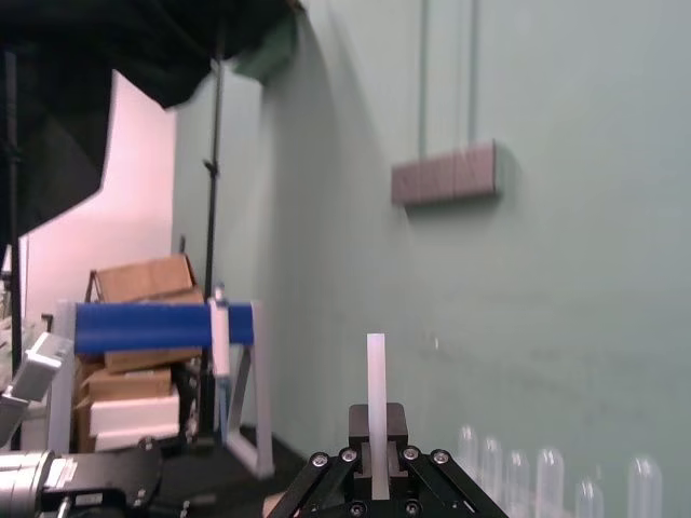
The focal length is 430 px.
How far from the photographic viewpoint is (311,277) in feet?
4.085

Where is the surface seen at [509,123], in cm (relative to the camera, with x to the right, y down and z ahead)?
(27.8, -24.8, 73.7)

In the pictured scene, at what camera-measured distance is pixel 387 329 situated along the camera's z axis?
3.208 ft

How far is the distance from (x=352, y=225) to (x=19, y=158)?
863 millimetres

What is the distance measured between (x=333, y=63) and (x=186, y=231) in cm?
143.7

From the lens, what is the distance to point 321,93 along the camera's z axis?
1.225 m

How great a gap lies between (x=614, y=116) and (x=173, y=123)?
7.921 feet

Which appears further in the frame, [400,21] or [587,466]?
[400,21]

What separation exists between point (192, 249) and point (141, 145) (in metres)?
0.723

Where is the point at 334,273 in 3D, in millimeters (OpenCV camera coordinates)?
(-42, 21, 1153)

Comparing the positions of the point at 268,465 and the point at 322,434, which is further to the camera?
the point at 322,434

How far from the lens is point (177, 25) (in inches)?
42.96

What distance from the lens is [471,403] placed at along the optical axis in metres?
0.788

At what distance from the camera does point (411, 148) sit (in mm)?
927

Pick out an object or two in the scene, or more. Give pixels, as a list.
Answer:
- rod (377, 400)

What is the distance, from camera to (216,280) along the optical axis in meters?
1.864

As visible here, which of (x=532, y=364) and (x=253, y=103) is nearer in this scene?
(x=532, y=364)

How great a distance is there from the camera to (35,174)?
1.103m
